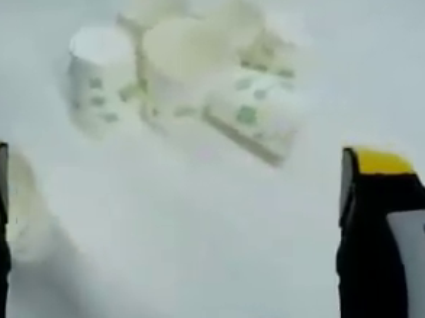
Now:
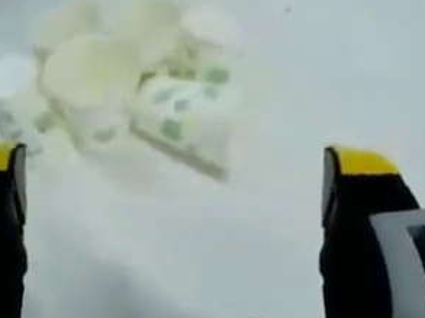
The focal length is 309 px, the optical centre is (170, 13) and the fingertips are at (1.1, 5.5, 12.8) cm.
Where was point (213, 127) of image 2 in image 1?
[285, 118]
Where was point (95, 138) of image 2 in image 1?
[173, 113]
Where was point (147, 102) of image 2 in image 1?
[229, 87]
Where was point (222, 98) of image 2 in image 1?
[297, 93]
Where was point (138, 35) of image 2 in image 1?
[225, 26]
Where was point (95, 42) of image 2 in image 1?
[195, 25]
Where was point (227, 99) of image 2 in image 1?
[300, 95]
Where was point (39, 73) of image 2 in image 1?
[136, 45]
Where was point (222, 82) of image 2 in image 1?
[292, 80]
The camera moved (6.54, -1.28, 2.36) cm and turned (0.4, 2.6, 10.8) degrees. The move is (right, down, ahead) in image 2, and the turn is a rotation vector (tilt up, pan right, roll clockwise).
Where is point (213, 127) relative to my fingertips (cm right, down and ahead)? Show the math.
Same point in image 1: (285, 118)
Lens distortion: too large to triangulate
Depth ≈ 19.9 cm
Right of the camera ≈ 2.9 cm
Down from the camera ≈ 7.8 cm
From the fingertips = (right, down, depth) − fingertips = (2.9, 7.8, 19.9) − (1.1, 5.5, 12.8) = (1.8, 2.3, 7.1) cm
Would the fingertips close on that exact spot? no
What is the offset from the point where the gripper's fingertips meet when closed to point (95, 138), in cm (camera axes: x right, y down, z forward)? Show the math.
Same point in image 1: (173, 113)
Lens distortion: too large to triangulate
Depth ≈ 22.2 cm
Right of the camera ≈ -5.9 cm
Down from the camera ≈ 9.8 cm
From the fingertips = (right, down, depth) − fingertips = (-5.9, 9.8, 22.2) − (1.1, 5.5, 12.8) = (-7.0, 4.3, 9.4) cm
Would the fingertips close on that exact spot? no
